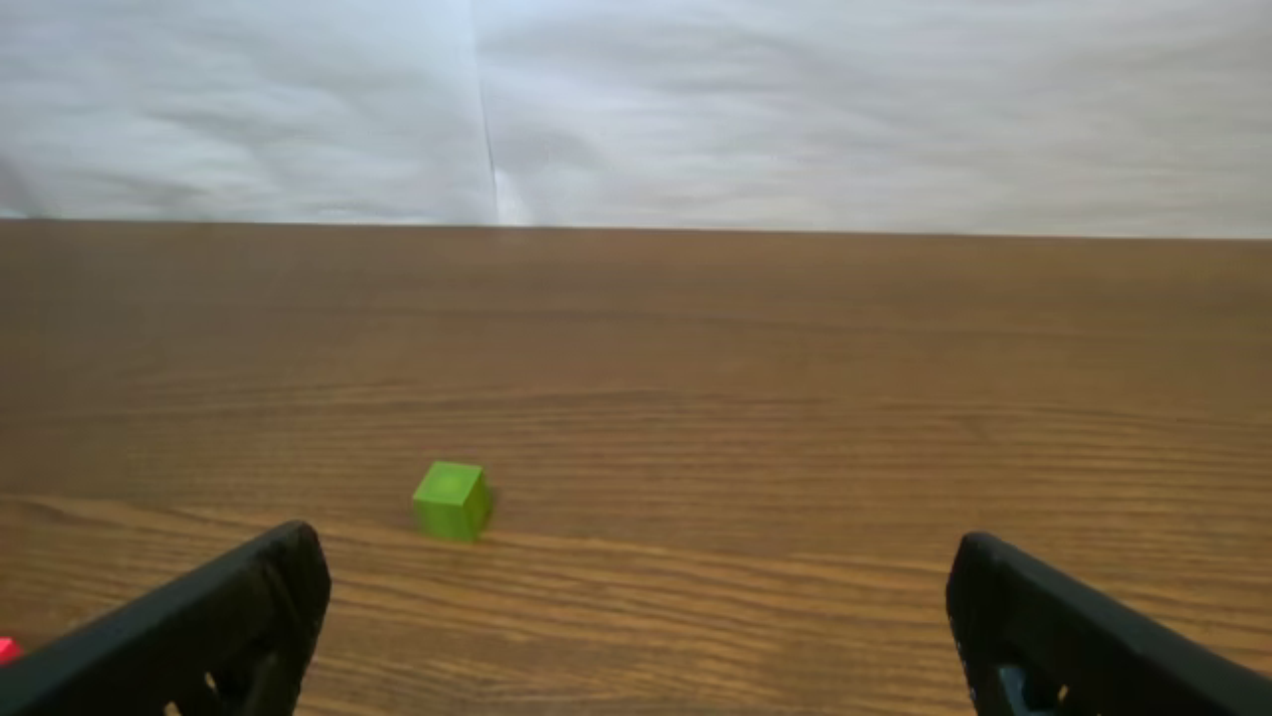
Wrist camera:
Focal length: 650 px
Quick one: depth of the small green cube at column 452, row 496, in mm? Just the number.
315
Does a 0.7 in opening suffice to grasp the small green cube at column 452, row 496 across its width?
No.
